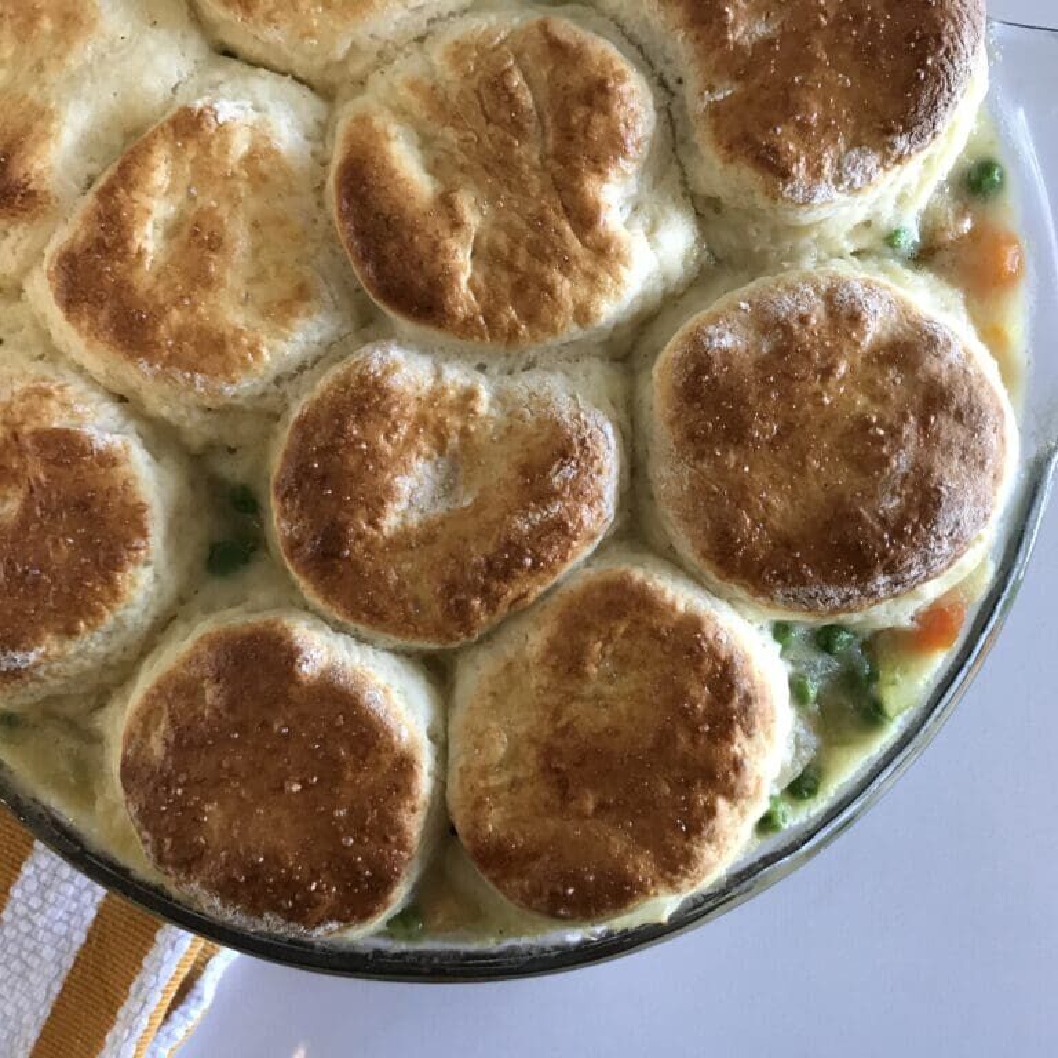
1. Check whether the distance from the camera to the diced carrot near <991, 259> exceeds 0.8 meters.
No
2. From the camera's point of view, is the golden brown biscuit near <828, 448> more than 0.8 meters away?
No
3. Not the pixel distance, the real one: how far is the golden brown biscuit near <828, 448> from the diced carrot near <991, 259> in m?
0.065
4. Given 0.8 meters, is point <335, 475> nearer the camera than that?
Yes
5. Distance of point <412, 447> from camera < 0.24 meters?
No
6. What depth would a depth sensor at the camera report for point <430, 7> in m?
0.343
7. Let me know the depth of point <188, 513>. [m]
0.345
